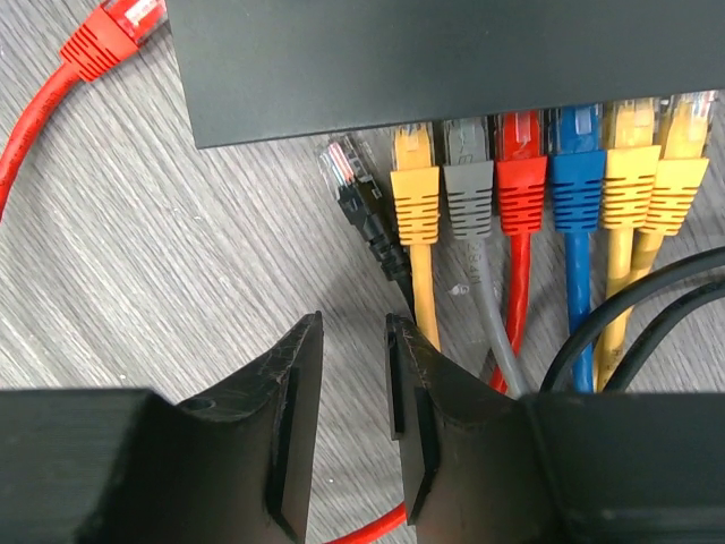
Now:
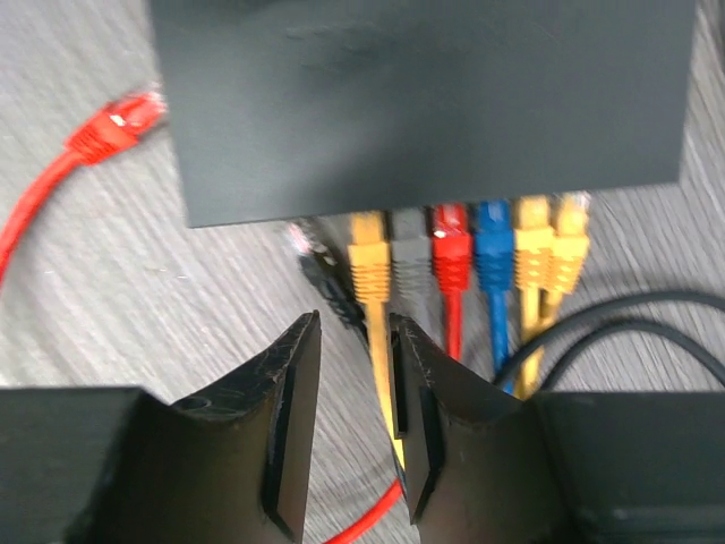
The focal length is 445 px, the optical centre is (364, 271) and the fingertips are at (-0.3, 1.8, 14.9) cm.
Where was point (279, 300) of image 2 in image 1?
[308, 246]
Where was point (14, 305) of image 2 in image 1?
[22, 250]
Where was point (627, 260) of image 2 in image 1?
out of view
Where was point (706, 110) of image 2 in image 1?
out of view
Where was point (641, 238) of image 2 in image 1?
out of view
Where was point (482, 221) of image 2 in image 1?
[563, 138]
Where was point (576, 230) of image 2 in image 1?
[690, 151]
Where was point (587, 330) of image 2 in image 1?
[690, 288]
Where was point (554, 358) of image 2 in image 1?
[643, 322]
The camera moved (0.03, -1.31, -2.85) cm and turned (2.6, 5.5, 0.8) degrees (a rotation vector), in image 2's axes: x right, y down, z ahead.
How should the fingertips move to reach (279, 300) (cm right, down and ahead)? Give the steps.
Same point in image 1: (308, 246)
Lens distortion: small
Without the rotation = (308, 246) rotated by (-2.6, -5.5, -0.8) degrees = (264, 267)
Shift in y = 267 - 300 = -33 px
Pixels from centre = 267 - 271 = -4 px
Depth = (focal length * move down - pixels from centre * move ahead) / shift = (445 * (-1.31) - (-4) * (-2.85)) / (-33) = (-582.95 - 11.4) / (-33) = -594.35 / (-33) = 18.0 cm
Right of the camera = (x - centre x) * depth / focal length = (279 - 364) * 18.0 / 445 = -3.4 cm
Down from the camera = (y - centre y) * depth / focal length = (300 - 271) * 18.0 / 445 = 1.2 cm
Offset = (right, down, depth) - fingertips = (-3.4, 1.2, 18.0) - (-0.3, 1.8, 14.9) = (-3.1, -0.6, 3.1) cm
Between the fingers? no
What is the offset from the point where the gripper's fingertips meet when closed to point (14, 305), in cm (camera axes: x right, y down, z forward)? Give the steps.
Same point in image 1: (22, 250)
Lens distortion: small
Without the rotation = (22, 250) rotated by (-2.6, -5.5, -0.8) degrees = (-51, 275)
Shift in x = -51 - 14 = -65 px
Pixels from centre = -51 - 364 = -415 px
Depth = (focal length * move right - pixels from centre * move ahead) / shift = (445 * 0.03 - (-415) * (-2.85)) / (-65) = (13.35 - 1182.75) / (-65) = -1169.4 / (-65) = 18.0 cm
Right of the camera ≈ -14.4 cm
Down from the camera ≈ 1.4 cm
Offset = (right, down, depth) - fingertips = (-14.4, 1.4, 18.0) - (-0.3, 1.8, 14.9) = (-14.1, -0.4, 3.1) cm
Between the fingers? no
